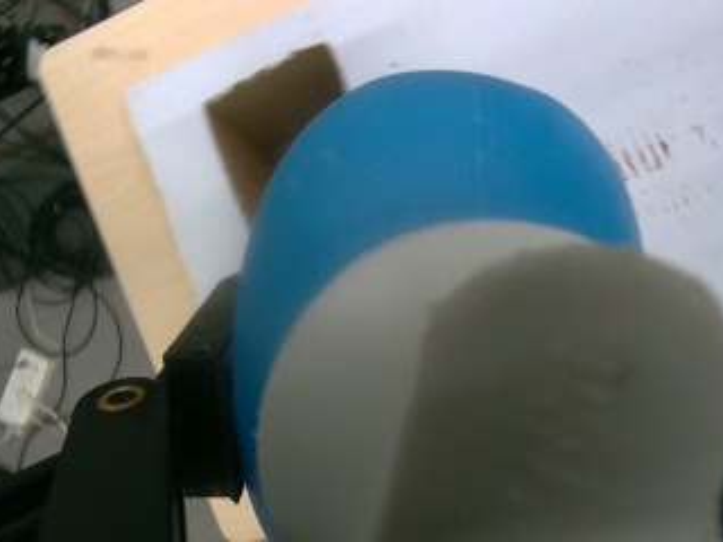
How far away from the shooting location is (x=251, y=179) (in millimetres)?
377

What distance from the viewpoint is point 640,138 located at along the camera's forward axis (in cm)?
44.4

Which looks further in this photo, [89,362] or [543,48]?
[89,362]

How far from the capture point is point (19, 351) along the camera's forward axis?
4.453ft

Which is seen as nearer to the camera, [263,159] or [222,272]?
[263,159]

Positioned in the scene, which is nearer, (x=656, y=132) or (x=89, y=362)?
(x=656, y=132)

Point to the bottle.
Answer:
(441,184)

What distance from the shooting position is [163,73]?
1.626ft

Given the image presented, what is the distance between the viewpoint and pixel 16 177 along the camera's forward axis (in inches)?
49.42

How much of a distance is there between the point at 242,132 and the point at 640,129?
0.352m

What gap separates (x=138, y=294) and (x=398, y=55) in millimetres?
368

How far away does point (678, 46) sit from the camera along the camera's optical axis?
1.434ft

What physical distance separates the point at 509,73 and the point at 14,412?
1562 mm

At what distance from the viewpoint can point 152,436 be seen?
0.071 meters

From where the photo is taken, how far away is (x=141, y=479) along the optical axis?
0.207 ft

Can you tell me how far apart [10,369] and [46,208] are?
1.595 ft

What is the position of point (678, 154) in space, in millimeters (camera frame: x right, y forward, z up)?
(286, 443, 105)

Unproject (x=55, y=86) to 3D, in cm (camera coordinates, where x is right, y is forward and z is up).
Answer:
(-32.7, 51.6, 19.7)
